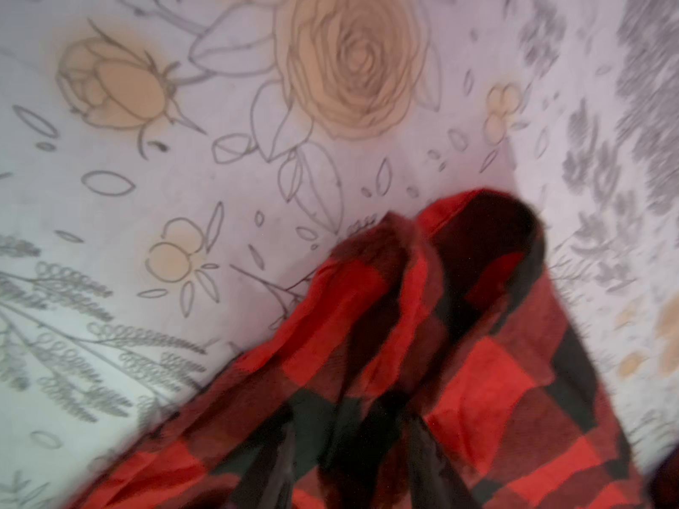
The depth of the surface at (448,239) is nine centimetres.
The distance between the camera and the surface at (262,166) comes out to eight centimetres.
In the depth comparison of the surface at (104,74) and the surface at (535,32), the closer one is the surface at (104,74).
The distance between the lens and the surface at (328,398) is nine centimetres.
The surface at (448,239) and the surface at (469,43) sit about five centimetres from each other.
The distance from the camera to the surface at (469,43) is eight centimetres.
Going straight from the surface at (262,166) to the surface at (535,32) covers nine centimetres.
